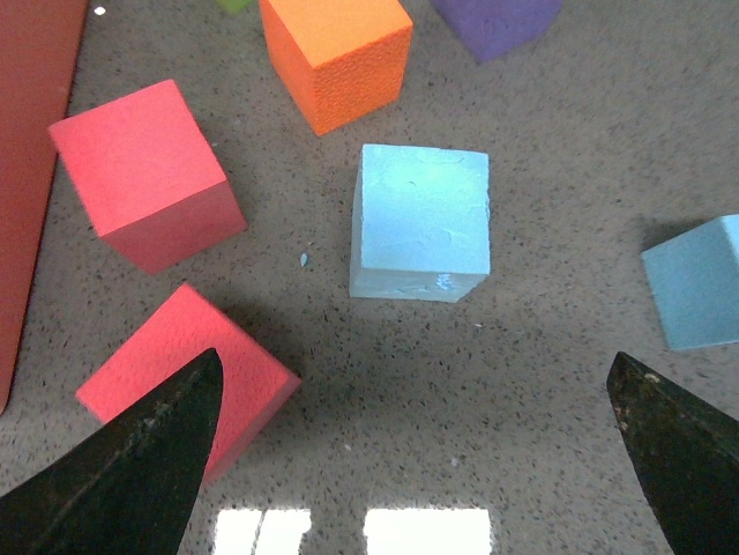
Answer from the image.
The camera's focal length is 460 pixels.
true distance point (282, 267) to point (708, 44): 336 mm
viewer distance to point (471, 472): 231 mm
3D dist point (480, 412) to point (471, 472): 30 mm
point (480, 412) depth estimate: 239 mm
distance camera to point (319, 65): 215 mm
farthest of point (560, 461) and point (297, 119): point (297, 119)
